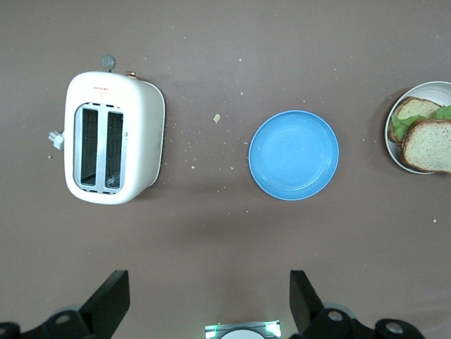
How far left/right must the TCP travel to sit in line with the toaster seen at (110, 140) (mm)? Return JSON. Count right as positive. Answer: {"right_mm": -192}
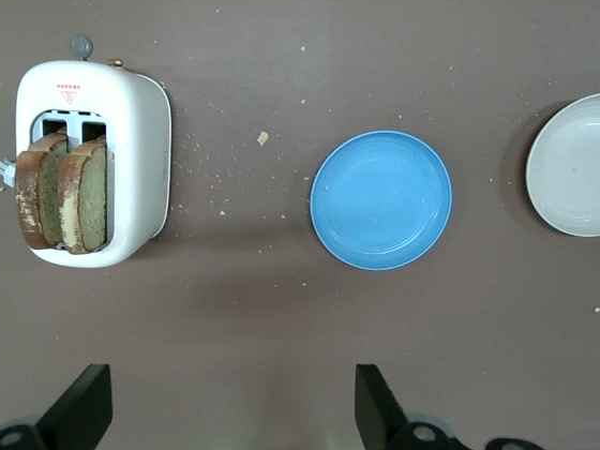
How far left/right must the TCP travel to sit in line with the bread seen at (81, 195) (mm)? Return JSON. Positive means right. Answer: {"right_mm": -154}
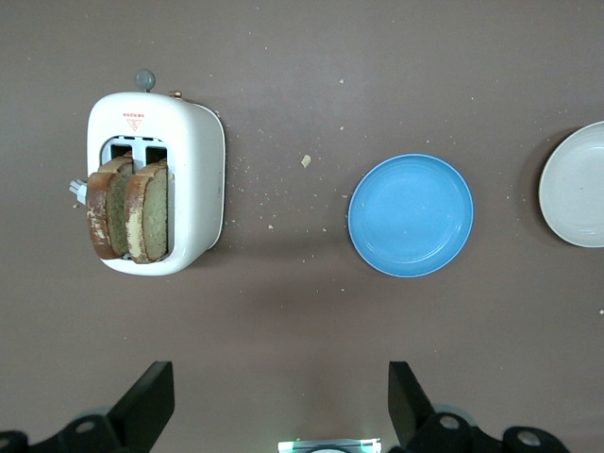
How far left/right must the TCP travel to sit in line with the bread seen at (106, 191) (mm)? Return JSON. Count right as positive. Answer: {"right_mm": -191}
